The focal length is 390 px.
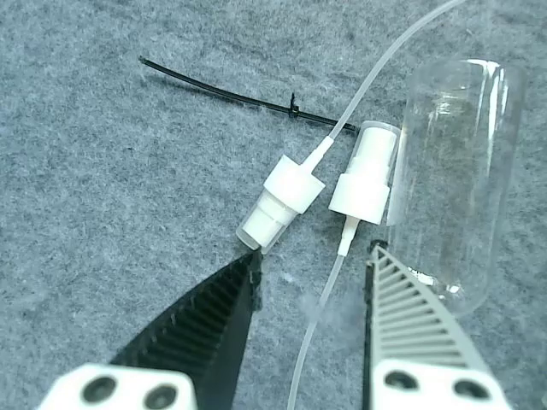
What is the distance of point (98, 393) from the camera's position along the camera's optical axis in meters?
0.072

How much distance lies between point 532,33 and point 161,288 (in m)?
0.205

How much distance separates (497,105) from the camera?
0.562 ft

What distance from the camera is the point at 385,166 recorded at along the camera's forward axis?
16.3 centimetres

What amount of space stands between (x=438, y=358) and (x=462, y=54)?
0.145m

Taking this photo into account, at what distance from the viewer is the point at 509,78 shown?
0.171 meters

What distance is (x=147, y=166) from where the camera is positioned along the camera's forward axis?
0.620 ft

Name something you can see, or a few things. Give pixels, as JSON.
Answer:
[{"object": "uncapped clear bottle", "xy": [453, 171]}, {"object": "black cable tie", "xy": [240, 96]}]

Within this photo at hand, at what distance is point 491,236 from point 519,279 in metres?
0.023

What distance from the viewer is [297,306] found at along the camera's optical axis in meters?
0.180

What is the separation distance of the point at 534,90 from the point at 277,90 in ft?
0.373

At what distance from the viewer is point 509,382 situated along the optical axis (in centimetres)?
17.1

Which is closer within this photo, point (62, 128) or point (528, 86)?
point (528, 86)

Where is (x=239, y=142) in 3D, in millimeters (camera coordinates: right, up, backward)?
(-16, 30, -184)

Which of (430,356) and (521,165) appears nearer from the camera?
(430,356)

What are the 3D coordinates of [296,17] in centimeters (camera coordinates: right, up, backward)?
(1.1, 8.8, -18.1)

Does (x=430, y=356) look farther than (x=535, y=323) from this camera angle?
No

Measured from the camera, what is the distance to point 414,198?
175 millimetres
